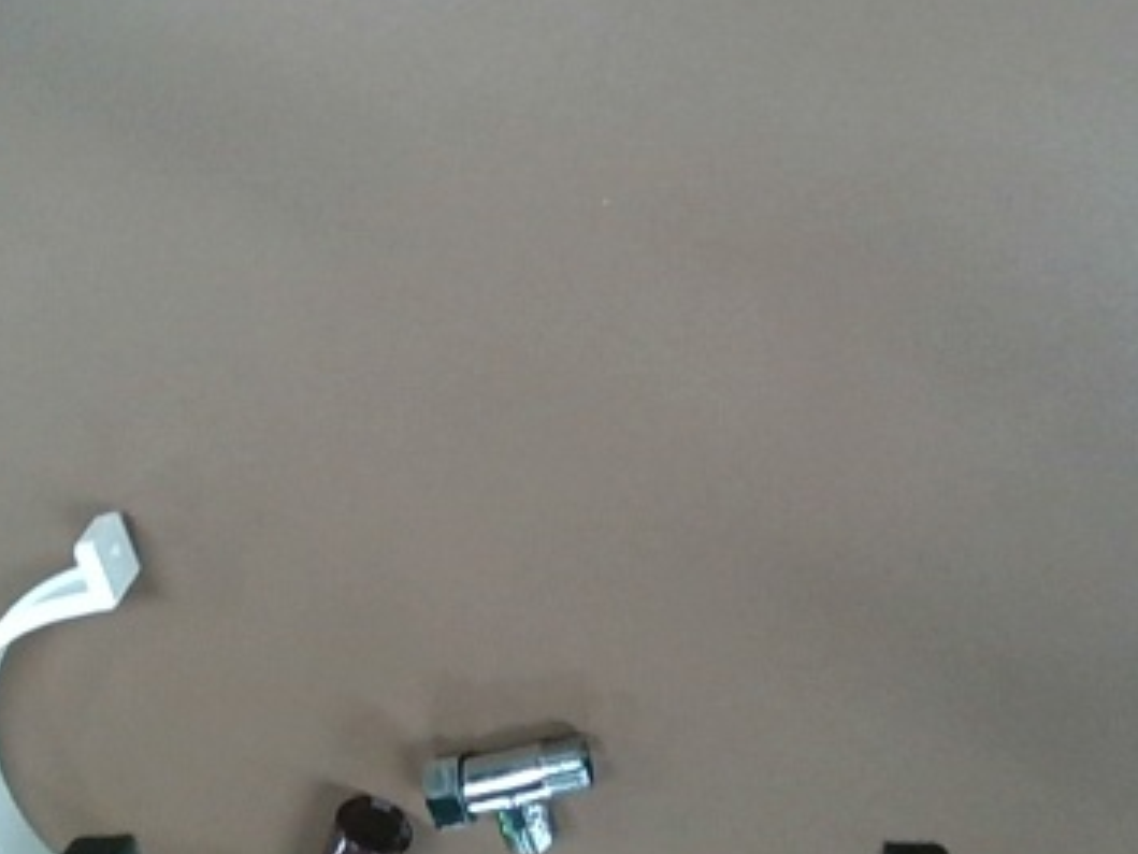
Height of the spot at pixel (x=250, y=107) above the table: 0.0 in
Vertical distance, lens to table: 15.5 in
